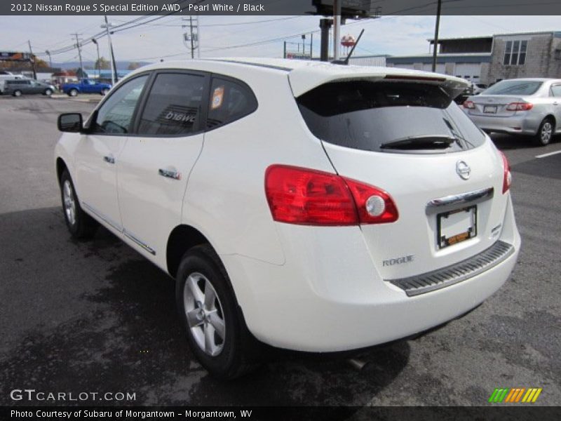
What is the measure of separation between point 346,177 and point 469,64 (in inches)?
2812

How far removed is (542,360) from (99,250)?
12.6 feet

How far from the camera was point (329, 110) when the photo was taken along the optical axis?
210 centimetres

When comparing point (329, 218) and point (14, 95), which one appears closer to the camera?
point (329, 218)

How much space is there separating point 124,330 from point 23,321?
75 cm

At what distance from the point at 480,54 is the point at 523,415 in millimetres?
71267

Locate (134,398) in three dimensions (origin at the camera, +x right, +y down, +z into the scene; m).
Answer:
(-0.78, 1.00, 2.38)

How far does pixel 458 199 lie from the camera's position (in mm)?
2229

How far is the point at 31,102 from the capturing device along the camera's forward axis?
35875 millimetres

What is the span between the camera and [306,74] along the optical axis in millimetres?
2105

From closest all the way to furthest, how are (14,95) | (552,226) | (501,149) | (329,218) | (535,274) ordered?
(329,218)
(535,274)
(552,226)
(501,149)
(14,95)

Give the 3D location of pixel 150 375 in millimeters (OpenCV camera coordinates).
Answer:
(-745, 945, 2553)

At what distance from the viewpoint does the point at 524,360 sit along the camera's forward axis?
271 centimetres

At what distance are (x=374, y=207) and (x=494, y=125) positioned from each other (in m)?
9.84

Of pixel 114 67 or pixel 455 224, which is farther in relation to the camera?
pixel 114 67

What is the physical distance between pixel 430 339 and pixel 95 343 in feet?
7.13

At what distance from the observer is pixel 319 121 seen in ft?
6.74

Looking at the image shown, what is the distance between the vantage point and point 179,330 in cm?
301

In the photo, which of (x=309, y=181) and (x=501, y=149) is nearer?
(x=309, y=181)

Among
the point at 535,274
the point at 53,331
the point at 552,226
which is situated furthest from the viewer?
the point at 552,226

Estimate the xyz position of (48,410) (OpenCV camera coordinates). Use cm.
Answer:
(-119, 103, 228)

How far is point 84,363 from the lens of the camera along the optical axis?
265 centimetres

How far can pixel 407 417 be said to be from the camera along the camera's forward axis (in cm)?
225
